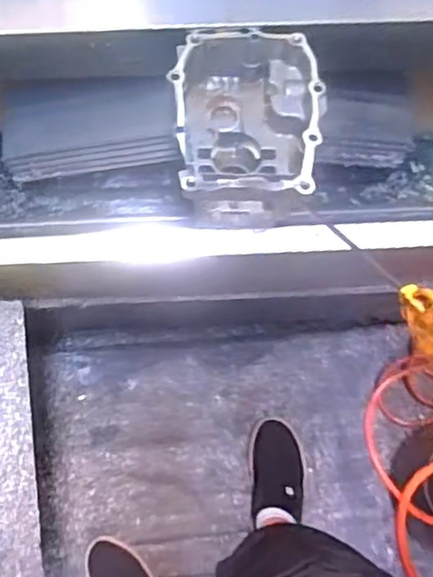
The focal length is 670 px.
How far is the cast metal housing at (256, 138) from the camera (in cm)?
86.8
